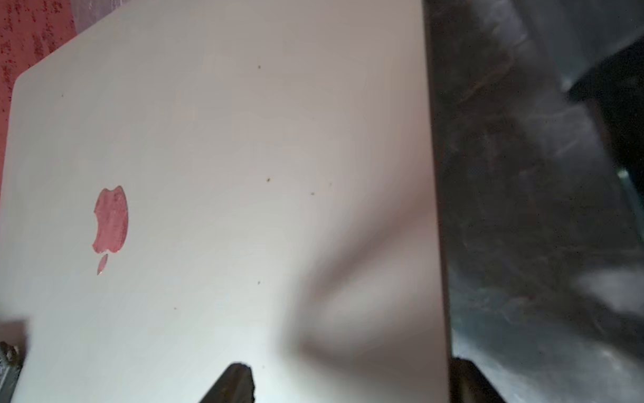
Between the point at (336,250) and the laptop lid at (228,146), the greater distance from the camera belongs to the laptop lid at (228,146).
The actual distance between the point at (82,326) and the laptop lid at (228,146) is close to 13 centimetres.
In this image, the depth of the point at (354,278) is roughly 10 centimetres.
